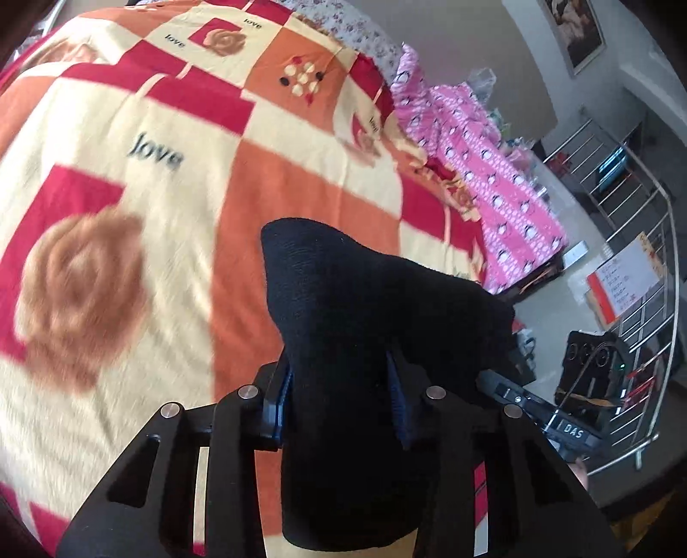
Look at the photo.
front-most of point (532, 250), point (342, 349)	point (342, 349)
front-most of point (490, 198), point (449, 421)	point (449, 421)
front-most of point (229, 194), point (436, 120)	point (229, 194)
